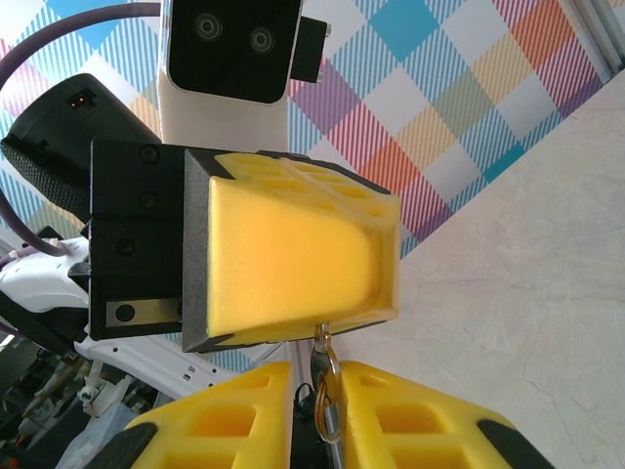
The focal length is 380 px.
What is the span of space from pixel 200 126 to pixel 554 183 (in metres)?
0.572

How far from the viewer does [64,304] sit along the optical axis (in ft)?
1.145

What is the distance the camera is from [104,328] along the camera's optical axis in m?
0.129

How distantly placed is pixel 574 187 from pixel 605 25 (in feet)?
1.121

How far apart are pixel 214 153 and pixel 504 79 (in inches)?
28.95

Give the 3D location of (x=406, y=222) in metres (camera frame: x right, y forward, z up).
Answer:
(0.195, 0.759, 0.027)

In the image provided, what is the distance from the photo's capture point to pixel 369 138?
0.693 meters

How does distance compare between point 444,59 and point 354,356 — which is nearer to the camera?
point 354,356

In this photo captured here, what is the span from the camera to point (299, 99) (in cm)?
65.7

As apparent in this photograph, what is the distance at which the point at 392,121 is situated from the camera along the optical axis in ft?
2.253

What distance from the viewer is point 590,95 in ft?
2.326

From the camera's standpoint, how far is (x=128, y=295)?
0.131 metres

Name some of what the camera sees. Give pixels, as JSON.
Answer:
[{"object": "key", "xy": [327, 392]}]

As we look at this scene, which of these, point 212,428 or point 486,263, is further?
point 486,263

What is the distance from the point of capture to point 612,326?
36.1 cm

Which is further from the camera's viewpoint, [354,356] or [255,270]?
[354,356]

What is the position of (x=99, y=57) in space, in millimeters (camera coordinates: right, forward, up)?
(-330, 600, 282)
